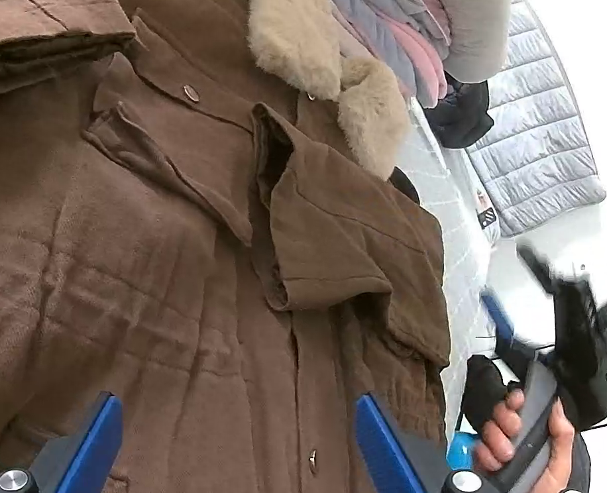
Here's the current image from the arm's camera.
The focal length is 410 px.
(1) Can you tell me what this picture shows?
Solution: A brown coat with a cream fluffy collar is spread out in front of a gripper with blue fingers, with other padded items behind it and a hand holding a dark device on the right.
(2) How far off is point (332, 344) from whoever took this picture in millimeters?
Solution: approximately 330 mm
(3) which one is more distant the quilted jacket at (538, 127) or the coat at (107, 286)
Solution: the quilted jacket
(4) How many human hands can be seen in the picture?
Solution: One hand.
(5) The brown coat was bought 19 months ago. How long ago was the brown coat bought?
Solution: The brown coat was bought 19 months ago.
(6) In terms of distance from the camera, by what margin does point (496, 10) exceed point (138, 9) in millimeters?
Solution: approximately 398 mm
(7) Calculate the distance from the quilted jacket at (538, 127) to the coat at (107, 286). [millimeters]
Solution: approximately 2027 mm
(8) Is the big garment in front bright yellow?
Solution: No, it is brown.
